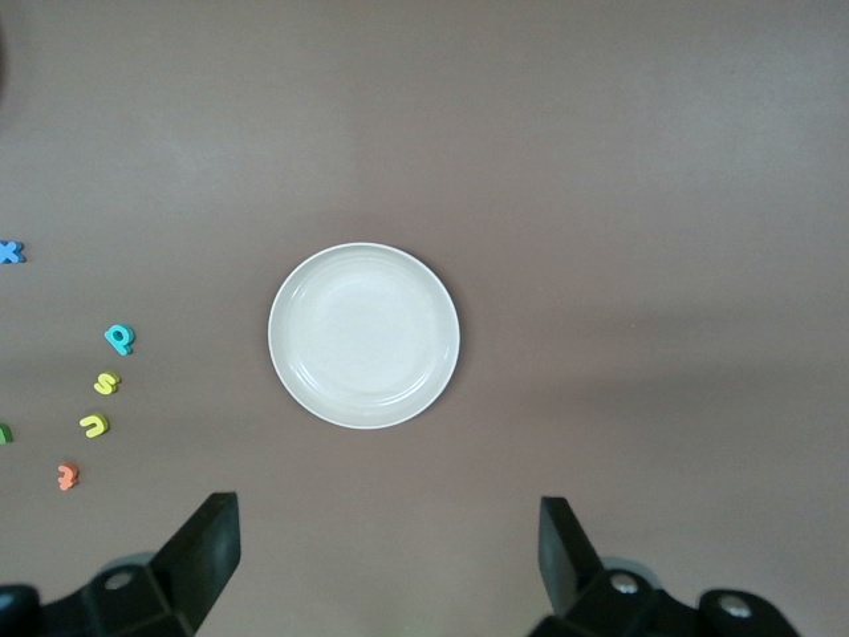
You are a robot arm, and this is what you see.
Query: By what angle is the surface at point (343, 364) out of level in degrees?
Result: 2°.
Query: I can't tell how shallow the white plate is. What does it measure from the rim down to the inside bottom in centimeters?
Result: 1.6 centimeters.
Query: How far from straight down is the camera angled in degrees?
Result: 12°.
